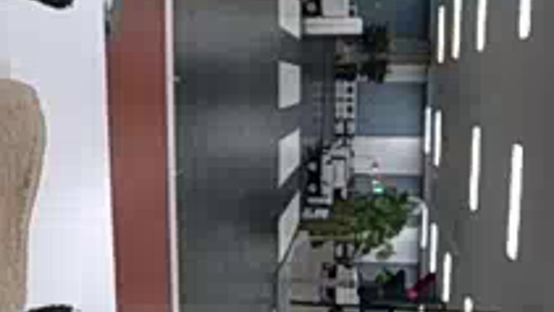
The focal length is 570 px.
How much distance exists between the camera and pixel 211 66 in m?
3.92

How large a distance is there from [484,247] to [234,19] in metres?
5.09

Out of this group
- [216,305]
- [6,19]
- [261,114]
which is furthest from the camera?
[261,114]

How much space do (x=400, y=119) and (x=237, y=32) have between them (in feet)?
29.17

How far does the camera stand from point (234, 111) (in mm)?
4627

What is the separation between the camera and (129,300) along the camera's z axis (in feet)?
9.11

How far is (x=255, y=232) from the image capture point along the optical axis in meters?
5.48

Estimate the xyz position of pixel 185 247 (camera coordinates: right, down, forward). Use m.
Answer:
(-0.555, 0.562, 3.509)

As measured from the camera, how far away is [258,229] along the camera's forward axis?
18.601 feet

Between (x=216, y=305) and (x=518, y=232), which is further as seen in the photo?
(x=518, y=232)

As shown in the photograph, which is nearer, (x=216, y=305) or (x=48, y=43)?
(x=48, y=43)

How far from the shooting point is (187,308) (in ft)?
11.73

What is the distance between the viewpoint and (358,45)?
43.569 ft

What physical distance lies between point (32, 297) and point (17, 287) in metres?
0.06

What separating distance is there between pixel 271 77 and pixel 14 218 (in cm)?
590.7

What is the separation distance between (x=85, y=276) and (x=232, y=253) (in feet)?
13.93

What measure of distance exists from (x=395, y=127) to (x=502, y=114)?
6.00 m

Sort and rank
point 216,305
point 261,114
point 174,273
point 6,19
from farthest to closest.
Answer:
point 261,114, point 216,305, point 174,273, point 6,19

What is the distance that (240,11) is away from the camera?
474.8 cm

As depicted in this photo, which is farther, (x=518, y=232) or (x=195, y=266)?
(x=518, y=232)

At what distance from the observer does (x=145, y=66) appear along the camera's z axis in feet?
9.21

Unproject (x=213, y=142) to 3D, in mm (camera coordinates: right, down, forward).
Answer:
(-435, -92, 4028)

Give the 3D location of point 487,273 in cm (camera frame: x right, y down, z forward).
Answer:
(284.4, 159.7, 754.7)
